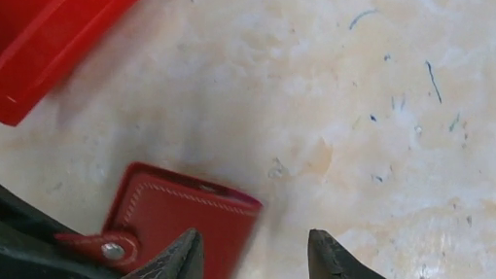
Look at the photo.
Operator: How far am I from the red plastic bin located at [1, 20], measured at the fingertips?
A. 12.6cm
B. 6.6cm
C. 24.2cm
D. 46.5cm
Robot: C.
